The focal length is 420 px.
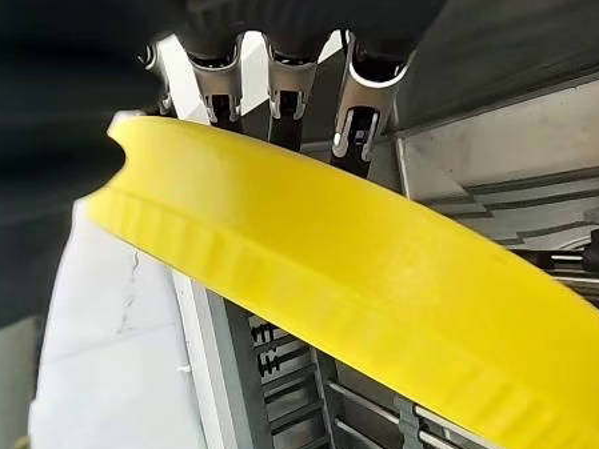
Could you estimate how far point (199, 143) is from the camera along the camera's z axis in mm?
108

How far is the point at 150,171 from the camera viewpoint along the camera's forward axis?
11.1 centimetres

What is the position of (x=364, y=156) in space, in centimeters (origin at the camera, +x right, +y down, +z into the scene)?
(2.0, -2.1, 13.4)

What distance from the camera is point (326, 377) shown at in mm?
340

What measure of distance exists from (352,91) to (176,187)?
5.3 centimetres

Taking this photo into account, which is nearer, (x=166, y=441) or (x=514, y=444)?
(x=514, y=444)

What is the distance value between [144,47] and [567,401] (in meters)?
0.116

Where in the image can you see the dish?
(378,283)

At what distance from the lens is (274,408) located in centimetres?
31.7

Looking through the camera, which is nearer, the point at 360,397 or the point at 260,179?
the point at 260,179

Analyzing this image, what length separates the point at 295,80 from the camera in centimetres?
13.0

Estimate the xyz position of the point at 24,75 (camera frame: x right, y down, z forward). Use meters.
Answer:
(-0.029, -0.016, 0.041)

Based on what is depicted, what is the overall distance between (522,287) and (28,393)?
0.102 metres

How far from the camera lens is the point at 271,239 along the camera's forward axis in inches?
3.84

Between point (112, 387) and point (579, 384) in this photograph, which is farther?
point (112, 387)

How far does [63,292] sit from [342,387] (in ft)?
0.902

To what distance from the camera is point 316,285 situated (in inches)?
3.83

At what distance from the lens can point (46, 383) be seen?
1.268 ft
